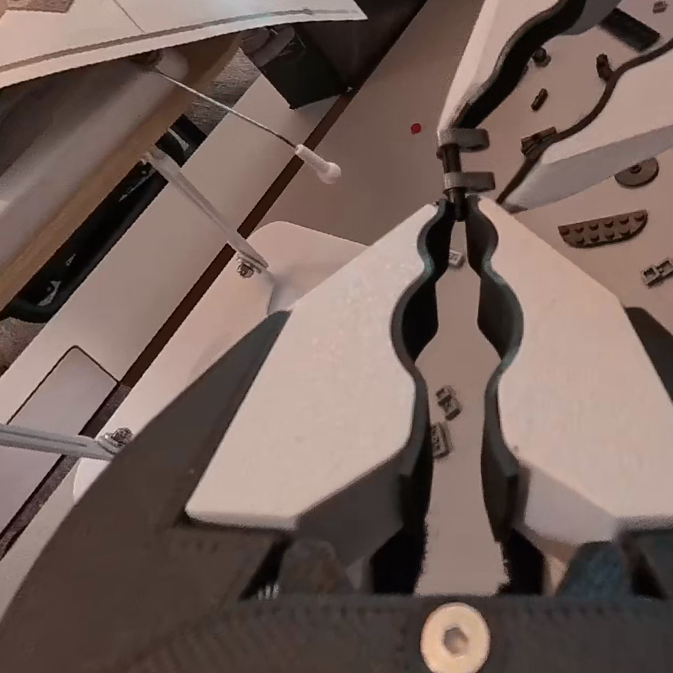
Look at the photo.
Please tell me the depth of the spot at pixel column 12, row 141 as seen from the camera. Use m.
0.225 meters

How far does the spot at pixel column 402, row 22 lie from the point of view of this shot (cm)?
48.6 centimeters

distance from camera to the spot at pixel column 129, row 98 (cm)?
23.3 centimeters

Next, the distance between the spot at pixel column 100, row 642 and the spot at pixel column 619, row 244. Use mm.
268 millimeters

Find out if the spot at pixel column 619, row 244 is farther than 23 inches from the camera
no

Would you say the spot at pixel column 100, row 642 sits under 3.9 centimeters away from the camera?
no

